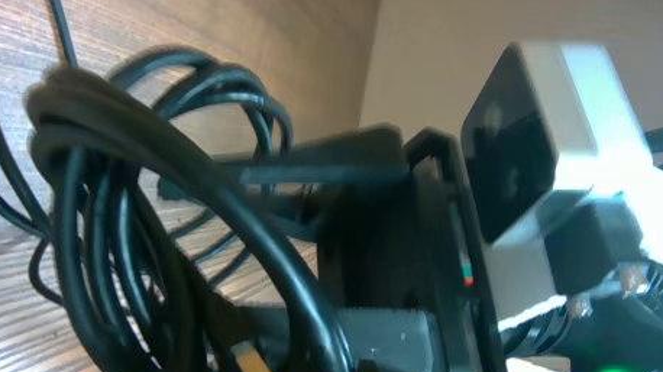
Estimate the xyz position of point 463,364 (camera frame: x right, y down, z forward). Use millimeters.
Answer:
(38, 51, 132)

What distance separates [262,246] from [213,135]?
1.440 ft

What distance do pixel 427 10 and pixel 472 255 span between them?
0.889 m

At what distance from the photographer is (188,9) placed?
42.7 centimetres

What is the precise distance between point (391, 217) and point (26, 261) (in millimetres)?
273

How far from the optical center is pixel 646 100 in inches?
32.77

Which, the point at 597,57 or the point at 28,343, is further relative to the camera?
the point at 28,343

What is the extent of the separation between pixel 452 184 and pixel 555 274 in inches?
2.11

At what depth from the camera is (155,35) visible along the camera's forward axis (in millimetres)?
394

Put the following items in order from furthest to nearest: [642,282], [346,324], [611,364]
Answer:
[611,364], [346,324], [642,282]

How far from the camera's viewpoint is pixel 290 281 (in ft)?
0.263

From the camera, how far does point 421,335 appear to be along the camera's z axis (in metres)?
0.130

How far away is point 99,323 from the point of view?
0.108 metres

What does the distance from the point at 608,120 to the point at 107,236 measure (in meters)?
0.119

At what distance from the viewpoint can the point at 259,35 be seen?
552 mm

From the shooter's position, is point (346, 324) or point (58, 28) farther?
point (58, 28)

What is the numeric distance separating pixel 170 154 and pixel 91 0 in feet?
1.015

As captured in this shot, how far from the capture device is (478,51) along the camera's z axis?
0.922m

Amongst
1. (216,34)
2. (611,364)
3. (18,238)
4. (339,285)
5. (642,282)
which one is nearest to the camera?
(642,282)

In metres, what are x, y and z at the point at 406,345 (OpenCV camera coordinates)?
(0.021, 0.044, 0.128)

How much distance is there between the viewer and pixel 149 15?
0.385 metres

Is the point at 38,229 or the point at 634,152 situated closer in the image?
the point at 634,152

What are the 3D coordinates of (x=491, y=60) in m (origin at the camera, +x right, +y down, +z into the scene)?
(0.310, -0.243, 0.916)
